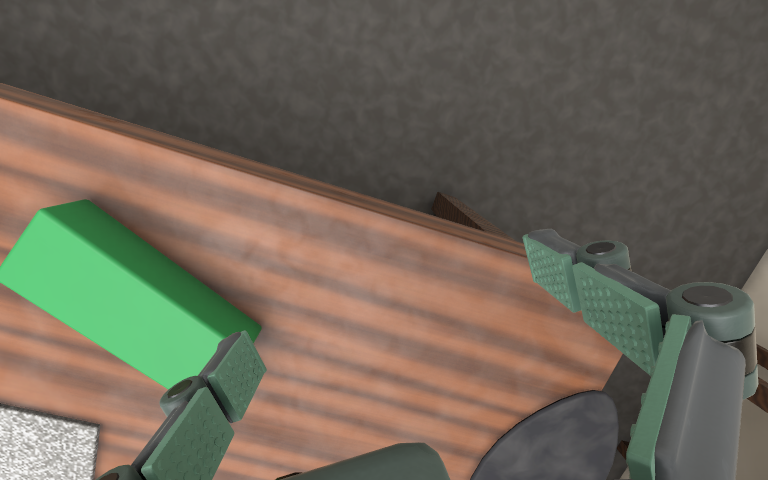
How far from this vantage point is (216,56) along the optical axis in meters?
0.97

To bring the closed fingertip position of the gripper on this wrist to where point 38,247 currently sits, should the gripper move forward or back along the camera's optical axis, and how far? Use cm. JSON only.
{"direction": "forward", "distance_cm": 11.1}

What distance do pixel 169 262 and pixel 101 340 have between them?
0.274 feet

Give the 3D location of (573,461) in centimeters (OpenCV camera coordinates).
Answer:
(22.6, 26.4, 41.7)

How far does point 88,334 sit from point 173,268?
0.08m

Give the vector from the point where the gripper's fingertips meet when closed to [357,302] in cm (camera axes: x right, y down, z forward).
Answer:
(-2.9, 3.2, 18.8)

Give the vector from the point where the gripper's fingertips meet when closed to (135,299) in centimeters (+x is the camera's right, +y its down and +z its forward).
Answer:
(-21.2, 1.9, 12.6)

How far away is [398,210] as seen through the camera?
375 mm

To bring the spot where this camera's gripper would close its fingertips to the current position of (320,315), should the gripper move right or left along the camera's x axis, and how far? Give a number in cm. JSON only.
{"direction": "left", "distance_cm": 6.8}

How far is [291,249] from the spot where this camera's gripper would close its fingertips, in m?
0.20

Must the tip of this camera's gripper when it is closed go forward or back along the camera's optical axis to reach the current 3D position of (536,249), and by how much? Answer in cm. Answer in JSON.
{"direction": "back", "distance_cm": 1.9}

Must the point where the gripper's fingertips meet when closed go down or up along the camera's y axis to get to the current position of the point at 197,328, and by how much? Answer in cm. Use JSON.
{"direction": "down", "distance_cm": 4.6}

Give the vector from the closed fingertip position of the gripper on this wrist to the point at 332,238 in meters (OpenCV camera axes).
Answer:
(-0.052, -0.033, 0.168)

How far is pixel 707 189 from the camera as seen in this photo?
3.674 feet

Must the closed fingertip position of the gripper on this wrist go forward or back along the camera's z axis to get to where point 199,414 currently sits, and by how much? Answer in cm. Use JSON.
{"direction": "back", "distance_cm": 4.6}

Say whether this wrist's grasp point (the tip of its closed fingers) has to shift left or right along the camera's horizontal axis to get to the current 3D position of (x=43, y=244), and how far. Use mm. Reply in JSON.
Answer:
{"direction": "left", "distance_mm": 275}

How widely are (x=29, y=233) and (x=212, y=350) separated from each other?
0.17 m

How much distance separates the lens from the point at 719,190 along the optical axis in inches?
44.18

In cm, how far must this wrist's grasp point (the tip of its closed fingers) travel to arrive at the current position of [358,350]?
22.4

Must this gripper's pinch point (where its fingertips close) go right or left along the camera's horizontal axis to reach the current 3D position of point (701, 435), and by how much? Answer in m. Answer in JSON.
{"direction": "right", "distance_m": 0.056}
